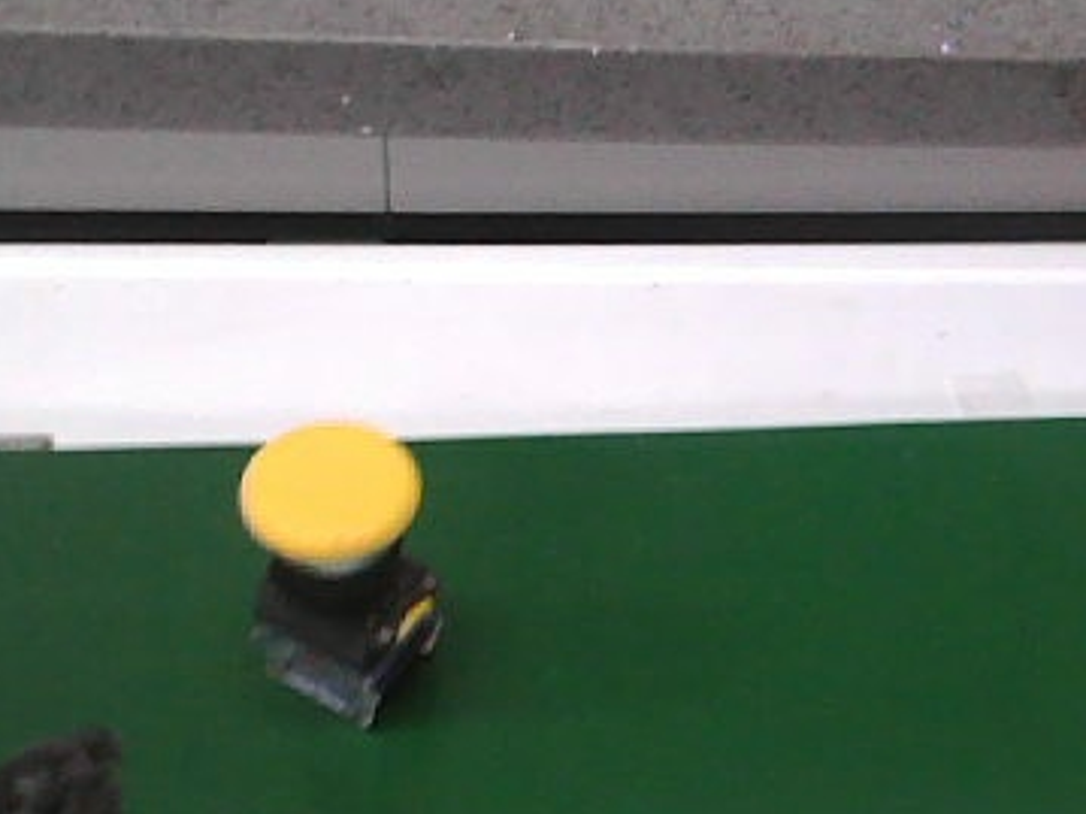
I'm about to grab the yellow button near x=328, y=494. How wide is it? No need to be exact.
=> 37mm
